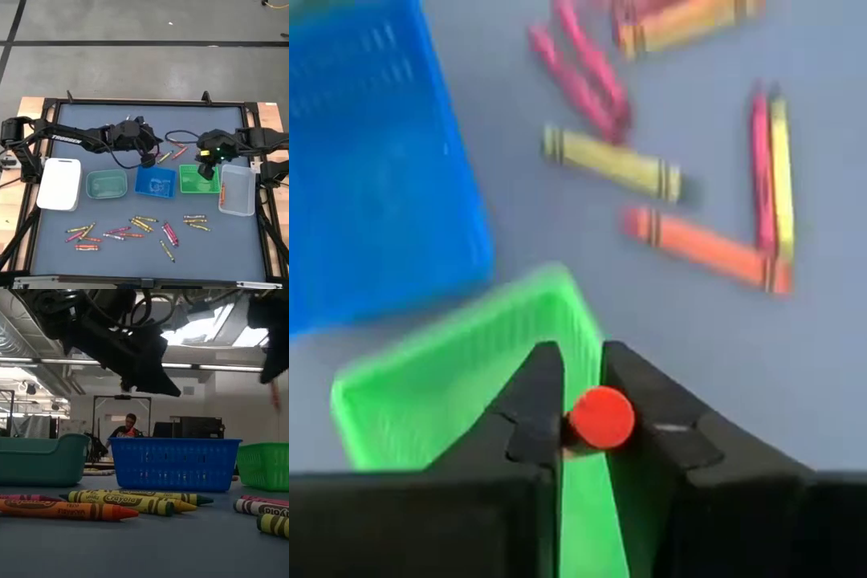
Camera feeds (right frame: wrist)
The green tray at (471, 386) lies ahead of the gripper tips, along the gripper axis, by 140mm.
Centering the tool tip on the green tray at (471, 386) calls for a sideways translation of 43mm left.
